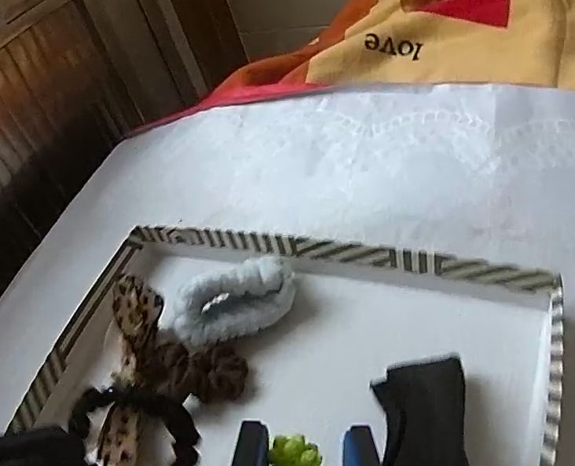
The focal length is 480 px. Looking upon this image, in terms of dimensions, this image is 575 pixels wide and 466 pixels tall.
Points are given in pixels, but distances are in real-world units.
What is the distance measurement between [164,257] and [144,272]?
2.1cm

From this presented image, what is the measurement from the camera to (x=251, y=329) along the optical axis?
309mm

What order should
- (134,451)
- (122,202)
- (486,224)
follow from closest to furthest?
(134,451) < (486,224) < (122,202)

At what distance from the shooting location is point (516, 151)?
32.3 centimetres

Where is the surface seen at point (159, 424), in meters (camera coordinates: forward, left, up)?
(0.289, 0.085, -0.123)

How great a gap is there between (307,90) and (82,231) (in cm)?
26.3

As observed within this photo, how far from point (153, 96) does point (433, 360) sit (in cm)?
63.4

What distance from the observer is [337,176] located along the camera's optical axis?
0.379 meters

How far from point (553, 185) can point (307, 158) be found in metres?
0.196

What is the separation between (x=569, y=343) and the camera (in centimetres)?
25.7

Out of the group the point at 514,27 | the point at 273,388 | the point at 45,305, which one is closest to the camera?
the point at 273,388

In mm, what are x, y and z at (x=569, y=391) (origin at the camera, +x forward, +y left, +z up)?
(236, -165, -87)

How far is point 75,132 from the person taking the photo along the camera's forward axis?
616mm

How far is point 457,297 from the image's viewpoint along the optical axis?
0.301m

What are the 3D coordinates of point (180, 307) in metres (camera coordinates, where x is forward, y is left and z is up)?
(0.300, 0.069, -0.047)

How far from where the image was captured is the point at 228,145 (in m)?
0.441

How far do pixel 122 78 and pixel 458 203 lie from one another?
54.4 centimetres

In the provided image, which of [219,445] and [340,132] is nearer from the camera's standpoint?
[219,445]

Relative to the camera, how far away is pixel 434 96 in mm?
373

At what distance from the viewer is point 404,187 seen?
35.0cm

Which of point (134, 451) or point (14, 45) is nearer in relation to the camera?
point (134, 451)

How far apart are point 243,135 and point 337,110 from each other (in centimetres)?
8.9

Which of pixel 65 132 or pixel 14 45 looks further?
pixel 65 132
